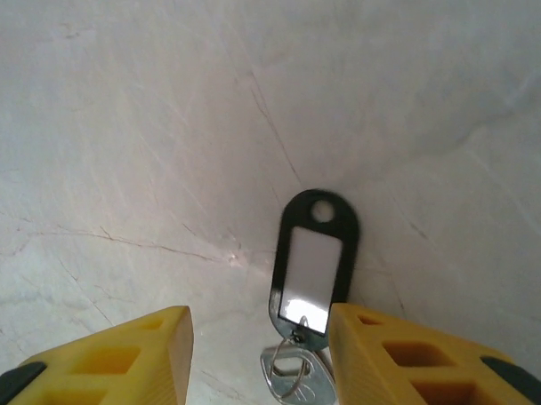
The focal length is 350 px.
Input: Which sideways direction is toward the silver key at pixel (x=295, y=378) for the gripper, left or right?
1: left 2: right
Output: 2
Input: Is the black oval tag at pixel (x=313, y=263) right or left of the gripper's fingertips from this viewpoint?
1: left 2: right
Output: 2
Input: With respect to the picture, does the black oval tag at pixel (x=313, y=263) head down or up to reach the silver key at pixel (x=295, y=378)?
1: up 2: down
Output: 2
